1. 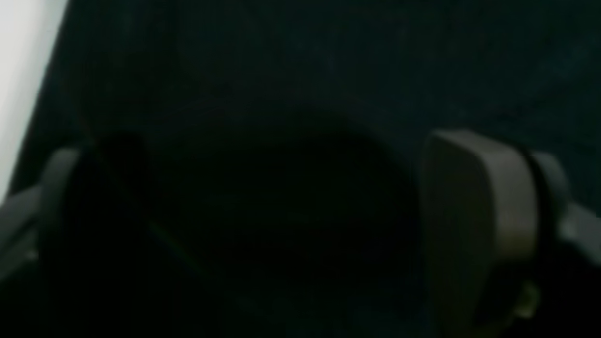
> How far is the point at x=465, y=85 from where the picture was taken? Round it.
About 14 centimeters from the camera.
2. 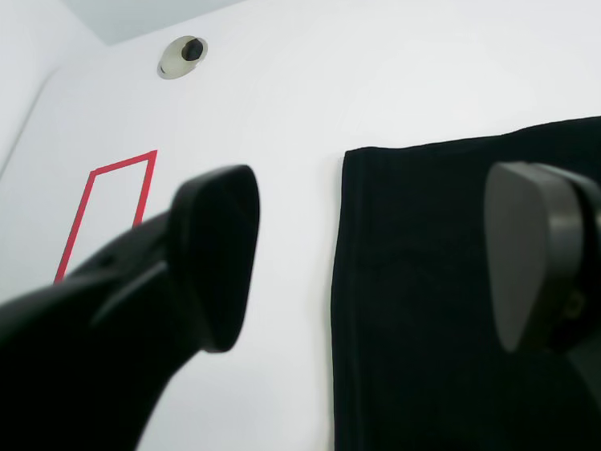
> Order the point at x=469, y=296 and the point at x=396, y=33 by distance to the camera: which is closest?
Looks like the point at x=469, y=296.
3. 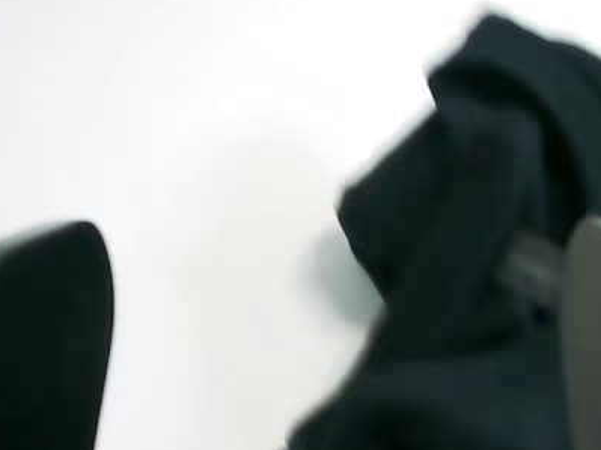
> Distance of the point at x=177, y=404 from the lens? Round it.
30 centimeters from the camera.
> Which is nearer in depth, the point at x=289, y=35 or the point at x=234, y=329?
the point at x=234, y=329
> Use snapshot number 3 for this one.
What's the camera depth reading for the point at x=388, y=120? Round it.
Roughly 36 centimeters from the viewpoint.
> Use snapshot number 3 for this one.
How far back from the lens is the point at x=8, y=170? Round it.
40 centimeters or so.
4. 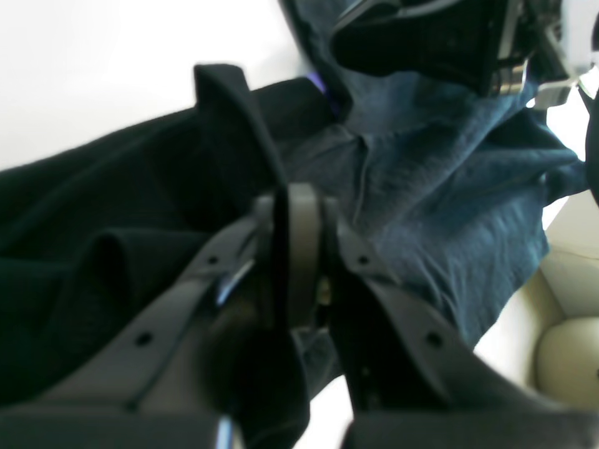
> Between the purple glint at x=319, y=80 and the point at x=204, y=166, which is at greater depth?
The purple glint at x=319, y=80 sits farther back.
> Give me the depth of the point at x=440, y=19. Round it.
17 centimeters, roughly.
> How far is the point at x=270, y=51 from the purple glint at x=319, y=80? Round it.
Around 4 centimeters, point to point.
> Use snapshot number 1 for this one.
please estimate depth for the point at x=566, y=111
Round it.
Looks like 14 centimeters.
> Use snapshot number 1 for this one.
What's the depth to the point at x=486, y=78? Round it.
About 14 centimeters from the camera.
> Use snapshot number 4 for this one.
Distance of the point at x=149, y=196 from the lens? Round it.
Depth: 14 centimeters.
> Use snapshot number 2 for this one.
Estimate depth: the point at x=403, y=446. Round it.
About 24 centimeters.
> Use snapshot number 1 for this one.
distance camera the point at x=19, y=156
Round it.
Its depth is about 14 centimeters.
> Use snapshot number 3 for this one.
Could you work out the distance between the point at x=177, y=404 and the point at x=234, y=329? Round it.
approx 4 centimeters
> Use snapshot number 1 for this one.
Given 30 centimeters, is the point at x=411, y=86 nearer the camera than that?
yes
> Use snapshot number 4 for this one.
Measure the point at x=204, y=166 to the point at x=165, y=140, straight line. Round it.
~2 centimeters
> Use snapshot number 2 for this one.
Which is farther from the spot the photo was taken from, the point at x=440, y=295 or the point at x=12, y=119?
The point at x=12, y=119 sits farther back.
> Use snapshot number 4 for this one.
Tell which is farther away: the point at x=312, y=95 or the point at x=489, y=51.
The point at x=312, y=95.
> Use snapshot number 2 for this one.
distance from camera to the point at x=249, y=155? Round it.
Its depth is about 42 centimeters.
